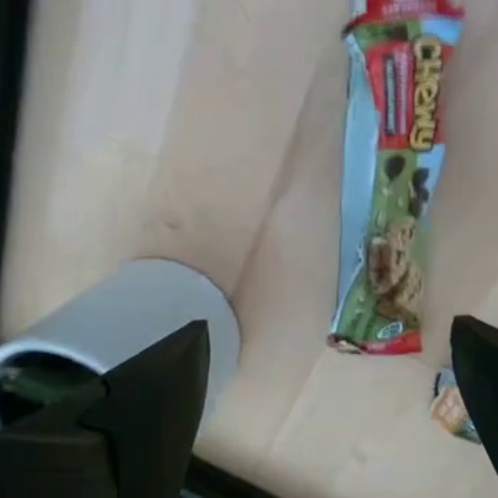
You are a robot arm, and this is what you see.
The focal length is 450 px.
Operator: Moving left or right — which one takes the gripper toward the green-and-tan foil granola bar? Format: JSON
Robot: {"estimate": "right"}
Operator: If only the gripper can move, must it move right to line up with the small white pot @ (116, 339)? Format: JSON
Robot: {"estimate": false}
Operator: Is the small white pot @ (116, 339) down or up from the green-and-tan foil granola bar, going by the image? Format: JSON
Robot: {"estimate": "down"}
